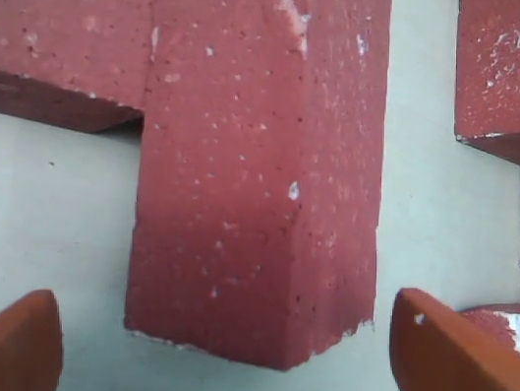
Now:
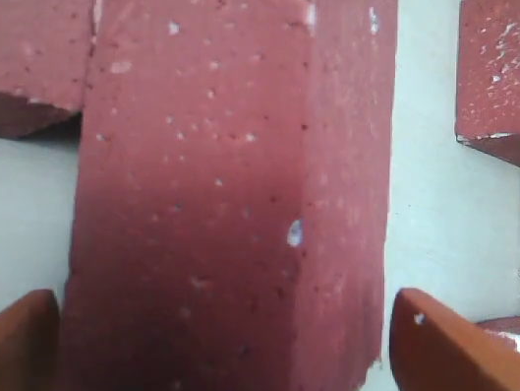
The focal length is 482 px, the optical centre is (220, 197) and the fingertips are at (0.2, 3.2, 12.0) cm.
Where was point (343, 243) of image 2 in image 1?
[333, 210]
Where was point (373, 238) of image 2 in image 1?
[363, 217]
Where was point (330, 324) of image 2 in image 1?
[323, 261]
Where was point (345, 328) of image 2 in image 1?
[335, 275]
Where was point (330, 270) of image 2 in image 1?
[322, 225]
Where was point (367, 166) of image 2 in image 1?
[356, 157]
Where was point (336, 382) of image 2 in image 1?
[327, 312]
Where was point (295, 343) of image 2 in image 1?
[293, 264]
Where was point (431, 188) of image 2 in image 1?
[431, 181]
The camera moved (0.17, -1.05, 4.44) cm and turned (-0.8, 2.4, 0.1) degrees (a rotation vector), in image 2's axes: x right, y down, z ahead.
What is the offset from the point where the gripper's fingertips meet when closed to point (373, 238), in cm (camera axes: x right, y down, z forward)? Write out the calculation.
Same point in image 1: (363, 217)
Lens distortion: small
Without the rotation = (363, 217) rotated by (0.8, -2.4, -0.1) degrees = (341, 210)
Parallax in x = 341 - 373 = -32 px
Pixels from centre = 341 - 220 = 121 px
Depth = (focal length * move right - pixels from centre * move ahead) / parallax = (482 * 0.17 - 121 * 4.44) / (-32) = (81.94 - 537.24) / (-32) = -455.3 / (-32) = 14.2 cm
Right of the camera = (x - centre x) * depth / focal length = (373 - 220) * 14.2 / 482 = 4.5 cm
Down from the camera = (y - centre y) * depth / focal length = (238 - 197) * 14.2 / 482 = 1.2 cm
Offset = (right, down, depth) - fingertips = (4.5, 1.2, 14.2) - (0.2, 3.2, 12.0) = (4.3, -2.0, 2.2) cm
Between the fingers? no
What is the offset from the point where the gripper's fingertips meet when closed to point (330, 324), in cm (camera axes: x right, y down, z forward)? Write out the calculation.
Same point in image 1: (323, 261)
Lens distortion: small
Without the rotation = (323, 261) rotated by (0.8, -2.4, -0.1) degrees = (302, 254)
Parallax in y = 254 - 324 = -70 px
Pixels from centre = 254 - 197 = 57 px
Depth = (focal length * move down - pixels from centre * move ahead) / parallax = (482 * (-1.05) - 57 * 4.44) / (-70) = (-506.1 - 253.08) / (-70) = -759.18 / (-70) = 10.8 cm
Right of the camera = (x - centre x) * depth / focal length = (330 - 220) * 10.8 / 482 = 2.5 cm
Down from the camera = (y - centre y) * depth / focal length = (324 - 197) * 10.8 / 482 = 2.8 cm
Offset = (right, down, depth) - fingertips = (2.5, 2.8, 10.8) - (0.2, 3.2, 12.0) = (2.3, -0.4, -1.2) cm
Between the fingers? maybe
